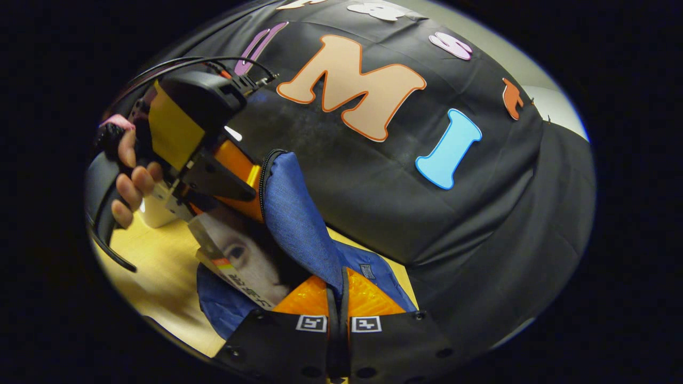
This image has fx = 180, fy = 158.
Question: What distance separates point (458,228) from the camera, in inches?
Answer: 22.3 in.

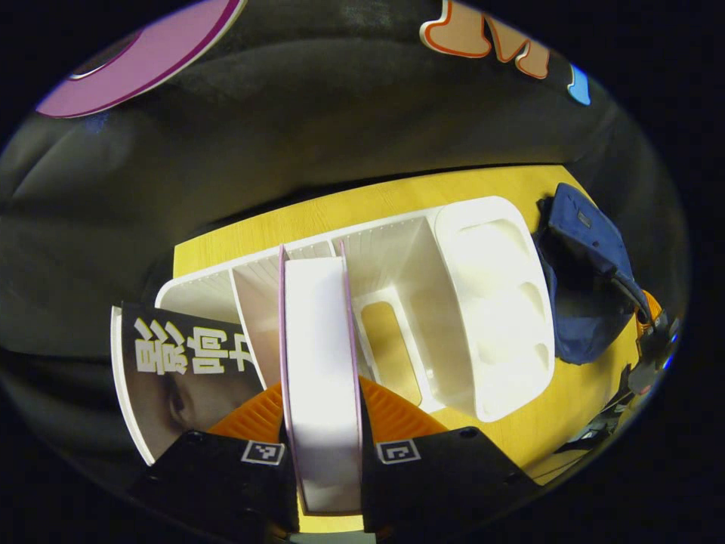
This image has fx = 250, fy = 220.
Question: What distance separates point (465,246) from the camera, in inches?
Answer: 7.7 in.

